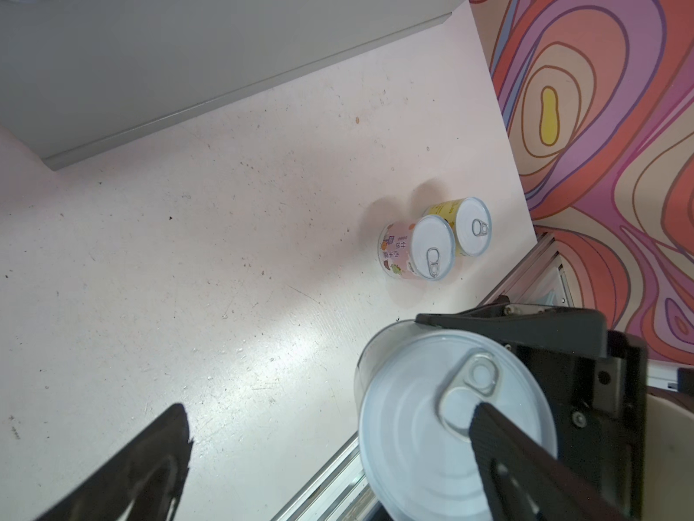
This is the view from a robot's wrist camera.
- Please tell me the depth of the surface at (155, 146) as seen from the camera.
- 0.254m
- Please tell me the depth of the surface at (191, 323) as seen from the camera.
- 0.270m
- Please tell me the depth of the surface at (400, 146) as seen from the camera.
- 0.412m
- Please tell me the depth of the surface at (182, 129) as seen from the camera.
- 0.266m
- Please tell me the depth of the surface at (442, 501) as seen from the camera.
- 0.116m
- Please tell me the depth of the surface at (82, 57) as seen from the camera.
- 0.138m
